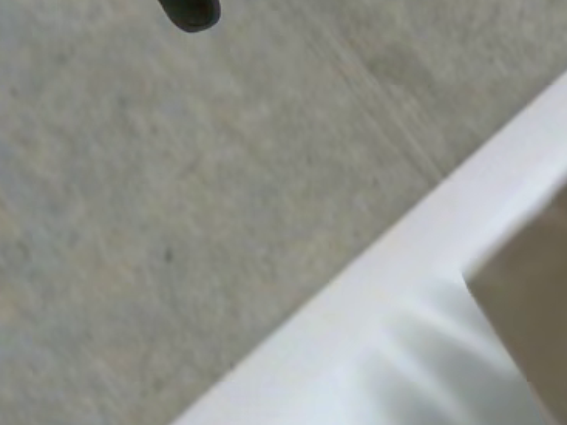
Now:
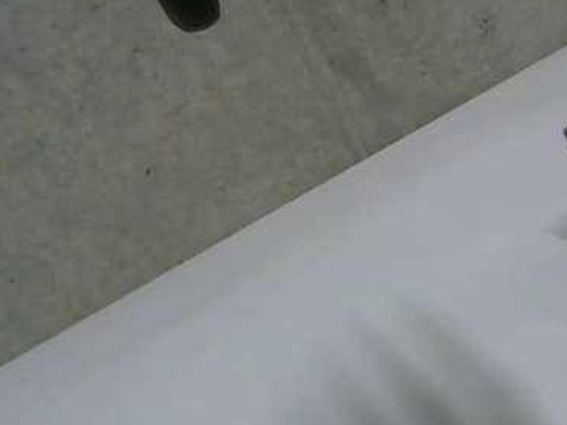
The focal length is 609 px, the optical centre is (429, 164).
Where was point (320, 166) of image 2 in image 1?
[387, 203]
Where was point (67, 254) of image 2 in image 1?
[83, 386]
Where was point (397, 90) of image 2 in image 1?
[463, 86]
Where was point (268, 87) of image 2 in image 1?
[299, 115]
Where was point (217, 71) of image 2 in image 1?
[230, 108]
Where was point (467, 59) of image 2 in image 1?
[540, 31]
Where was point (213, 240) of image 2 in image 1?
[270, 328]
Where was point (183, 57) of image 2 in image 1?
[184, 99]
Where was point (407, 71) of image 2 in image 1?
[469, 61]
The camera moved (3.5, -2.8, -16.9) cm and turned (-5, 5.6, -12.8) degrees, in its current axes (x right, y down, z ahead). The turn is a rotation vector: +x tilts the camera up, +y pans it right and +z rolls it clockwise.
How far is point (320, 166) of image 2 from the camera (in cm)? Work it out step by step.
Match in image 1: (387, 203)
Lens distortion: small
Without the rotation = (387, 203) rotated by (5, -5.6, 12.8) degrees = (325, 133)
Disparity in y = 133 − 166 = -33 px
Pixels from centre = 133 − 164 = -31 px
Depth = (focal length × move down − pixels from centre × move ahead) ÷ disparity = (609 × (-2.8) − (-31) × (-16.9)) ÷ (-33) = (-1705.2 − 523.9) ÷ (-33) = -2229.1 ÷ (-33) = 67.5 cm
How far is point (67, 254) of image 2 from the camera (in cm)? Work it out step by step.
Match in image 1: (83, 386)
Lens distortion: small
Without the rotation = (83, 386) rotated by (5, -5.6, 12.8) degrees = (-29, 249)
Disparity in x = -29 − 67 = -96 px
Pixels from centre = -29 − 429 = -458 px
Depth = (focal length × move right − pixels from centre × move ahead) ÷ disparity = (609 × 3.5 − (-458) × (-16.9)) ÷ (-96) = (2131.5 − 7740.2) ÷ (-96) = -5608.7 ÷ (-96) = 58.4 cm
